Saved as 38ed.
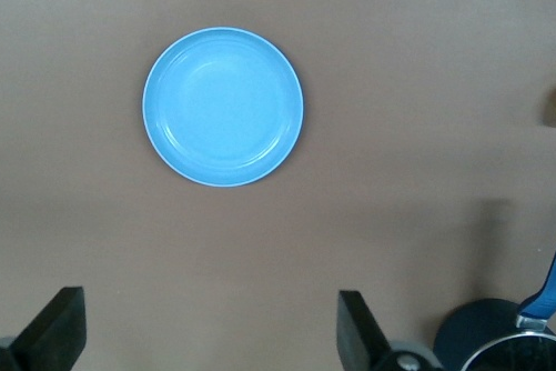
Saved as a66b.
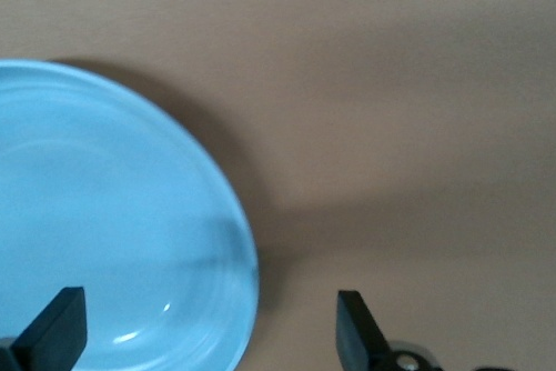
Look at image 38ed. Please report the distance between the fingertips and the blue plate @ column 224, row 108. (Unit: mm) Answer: 400 millimeters
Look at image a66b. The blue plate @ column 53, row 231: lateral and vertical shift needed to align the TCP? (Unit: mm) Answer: Left by 84 millimeters, up by 10 millimeters
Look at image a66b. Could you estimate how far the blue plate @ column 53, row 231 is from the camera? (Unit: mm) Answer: 215 millimeters
